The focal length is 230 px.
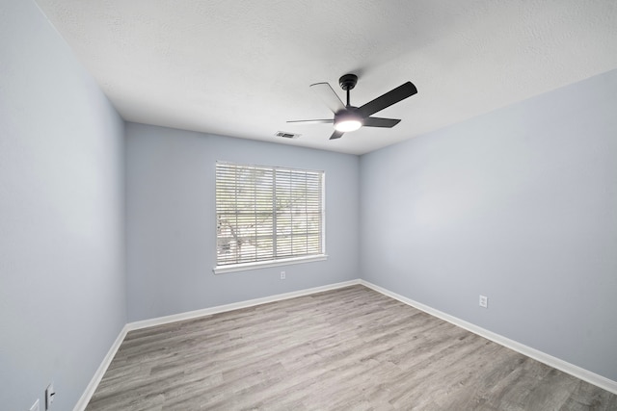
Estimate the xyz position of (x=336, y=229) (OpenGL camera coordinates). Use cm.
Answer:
(54, -46, -439)

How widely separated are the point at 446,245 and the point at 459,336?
108 cm

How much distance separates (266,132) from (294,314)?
2.60 m

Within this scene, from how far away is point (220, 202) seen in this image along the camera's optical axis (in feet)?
11.3

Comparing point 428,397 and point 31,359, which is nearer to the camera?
point 31,359

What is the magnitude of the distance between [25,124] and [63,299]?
106cm

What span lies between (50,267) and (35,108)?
0.89m

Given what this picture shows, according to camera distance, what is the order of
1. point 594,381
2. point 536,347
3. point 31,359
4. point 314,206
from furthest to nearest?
point 314,206
point 536,347
point 594,381
point 31,359

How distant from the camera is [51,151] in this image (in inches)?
53.9

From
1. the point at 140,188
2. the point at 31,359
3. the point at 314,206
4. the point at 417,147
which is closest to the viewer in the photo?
the point at 31,359

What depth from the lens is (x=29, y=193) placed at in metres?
1.18

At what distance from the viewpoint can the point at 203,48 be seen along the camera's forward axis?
160 cm

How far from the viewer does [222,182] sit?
135 inches

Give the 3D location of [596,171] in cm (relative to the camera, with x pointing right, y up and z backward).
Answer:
(246, 29, -197)

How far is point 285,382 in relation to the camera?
197cm

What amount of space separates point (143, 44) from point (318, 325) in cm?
321

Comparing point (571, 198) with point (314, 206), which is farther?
point (314, 206)

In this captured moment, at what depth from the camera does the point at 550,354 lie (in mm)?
2205

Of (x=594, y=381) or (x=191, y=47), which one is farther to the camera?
(x=594, y=381)

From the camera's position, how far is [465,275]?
2904 mm

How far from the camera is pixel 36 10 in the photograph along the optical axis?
1.25 metres

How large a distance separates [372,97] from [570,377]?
3.07 metres

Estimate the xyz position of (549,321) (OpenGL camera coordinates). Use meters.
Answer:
(2.32, -1.12, -2.21)
